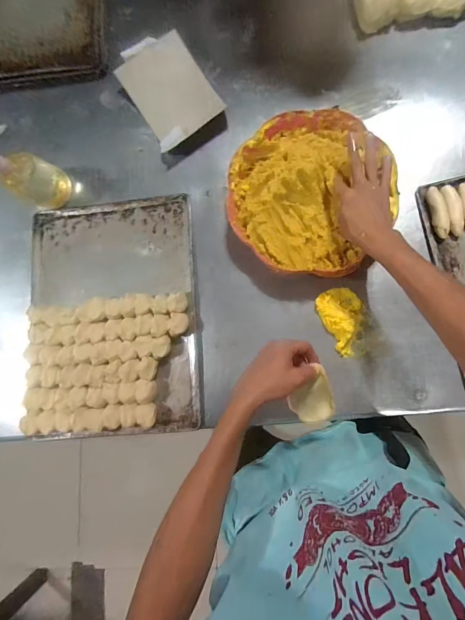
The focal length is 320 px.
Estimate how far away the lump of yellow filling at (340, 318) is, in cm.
57.6
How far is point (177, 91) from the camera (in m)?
0.646
